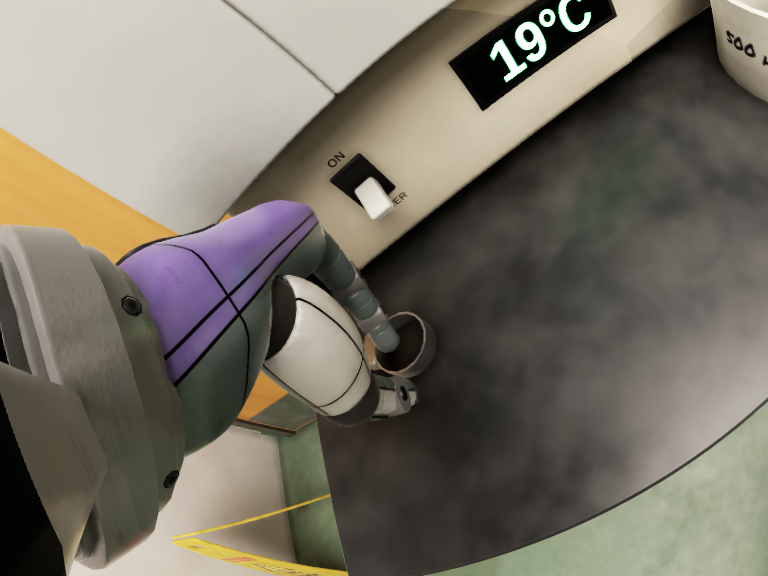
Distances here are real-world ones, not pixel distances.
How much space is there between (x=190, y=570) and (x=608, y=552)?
132.2 cm

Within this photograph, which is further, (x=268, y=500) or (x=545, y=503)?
(x=268, y=500)

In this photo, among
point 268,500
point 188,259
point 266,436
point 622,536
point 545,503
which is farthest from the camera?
point 266,436

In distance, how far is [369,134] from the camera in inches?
7.22

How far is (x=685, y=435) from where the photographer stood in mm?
102

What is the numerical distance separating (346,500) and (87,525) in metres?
0.194

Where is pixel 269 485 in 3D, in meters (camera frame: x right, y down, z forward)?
(-0.515, 0.888, 1.392)

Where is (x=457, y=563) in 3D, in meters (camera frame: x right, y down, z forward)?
(0.036, 0.135, 0.138)

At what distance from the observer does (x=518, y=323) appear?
17.7 centimetres

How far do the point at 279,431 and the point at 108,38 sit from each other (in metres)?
1.617

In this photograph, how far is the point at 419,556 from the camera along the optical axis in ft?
0.496

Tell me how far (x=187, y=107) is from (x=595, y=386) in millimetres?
209

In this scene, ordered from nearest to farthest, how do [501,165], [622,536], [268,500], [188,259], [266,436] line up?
[188,259] < [501,165] < [622,536] < [268,500] < [266,436]

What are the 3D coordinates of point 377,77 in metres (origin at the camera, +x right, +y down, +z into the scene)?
(-0.003, -0.106, 0.160)

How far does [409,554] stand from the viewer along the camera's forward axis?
15.5 centimetres

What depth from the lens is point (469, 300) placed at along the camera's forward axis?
0.666ft

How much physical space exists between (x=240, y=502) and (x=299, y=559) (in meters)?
0.360

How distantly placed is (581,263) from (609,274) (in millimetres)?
17

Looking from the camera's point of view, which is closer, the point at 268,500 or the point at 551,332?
the point at 551,332

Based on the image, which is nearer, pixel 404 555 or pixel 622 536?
pixel 404 555

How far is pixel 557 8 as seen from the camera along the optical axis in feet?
0.460

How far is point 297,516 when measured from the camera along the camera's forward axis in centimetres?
131.8

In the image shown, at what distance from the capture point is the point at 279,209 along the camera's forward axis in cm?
11.5
